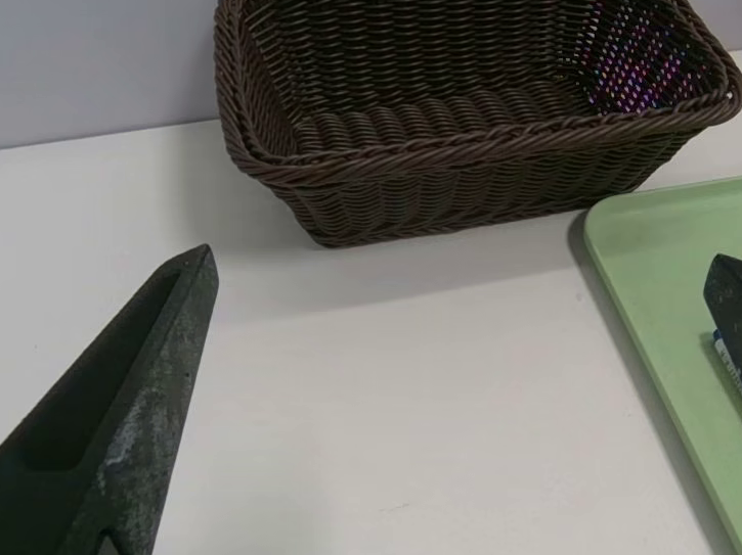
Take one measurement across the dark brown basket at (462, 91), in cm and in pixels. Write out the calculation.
Actual size ≈ 29.8 cm
Opposite edges: (222, 123), (725, 52)
Size in pixels = √((725 - 222)² + (123 - 52)²) = 508 px
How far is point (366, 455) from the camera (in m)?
0.342
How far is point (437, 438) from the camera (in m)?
0.347
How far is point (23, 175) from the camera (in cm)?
49.2
